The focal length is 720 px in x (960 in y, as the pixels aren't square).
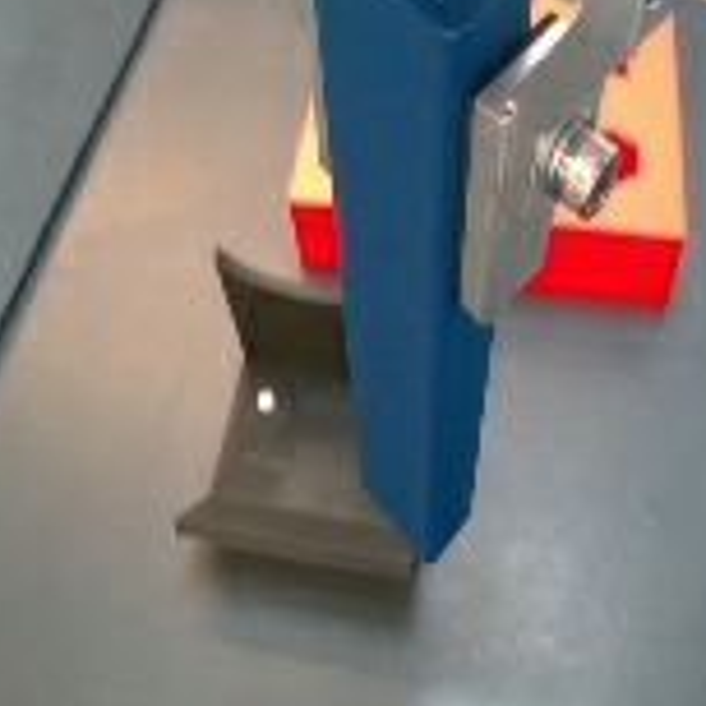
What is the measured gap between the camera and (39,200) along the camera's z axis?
51.4cm

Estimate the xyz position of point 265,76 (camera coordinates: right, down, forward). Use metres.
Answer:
(-0.068, -0.162, 0.564)

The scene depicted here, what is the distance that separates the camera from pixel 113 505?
417 mm

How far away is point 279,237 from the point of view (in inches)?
19.26

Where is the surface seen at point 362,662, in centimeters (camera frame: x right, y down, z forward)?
(0.5, 11.6, 36.0)

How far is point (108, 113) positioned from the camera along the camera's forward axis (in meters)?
0.568

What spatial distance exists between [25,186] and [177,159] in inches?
4.09

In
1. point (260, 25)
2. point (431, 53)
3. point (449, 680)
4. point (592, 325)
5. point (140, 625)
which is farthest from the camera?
point (260, 25)

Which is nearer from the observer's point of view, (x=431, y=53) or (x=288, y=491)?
(x=431, y=53)

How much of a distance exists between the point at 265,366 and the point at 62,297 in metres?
0.155

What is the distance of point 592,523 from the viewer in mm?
374

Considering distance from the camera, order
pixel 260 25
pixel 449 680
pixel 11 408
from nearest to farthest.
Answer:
pixel 449 680 < pixel 11 408 < pixel 260 25

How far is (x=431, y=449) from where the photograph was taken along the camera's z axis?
0.176 m

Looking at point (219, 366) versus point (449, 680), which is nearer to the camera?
point (449, 680)

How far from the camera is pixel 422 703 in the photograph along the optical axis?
1.141 feet

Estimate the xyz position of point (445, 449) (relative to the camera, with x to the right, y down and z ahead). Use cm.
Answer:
(2.3, 1.8, 18.1)

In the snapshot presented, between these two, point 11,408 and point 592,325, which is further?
point 11,408

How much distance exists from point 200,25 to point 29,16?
12.9 centimetres

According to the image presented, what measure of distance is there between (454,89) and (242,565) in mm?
313

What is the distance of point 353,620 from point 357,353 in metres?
0.215

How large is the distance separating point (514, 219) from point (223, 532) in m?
0.267

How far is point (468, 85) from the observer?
110 millimetres

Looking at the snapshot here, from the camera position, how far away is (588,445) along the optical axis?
395 millimetres
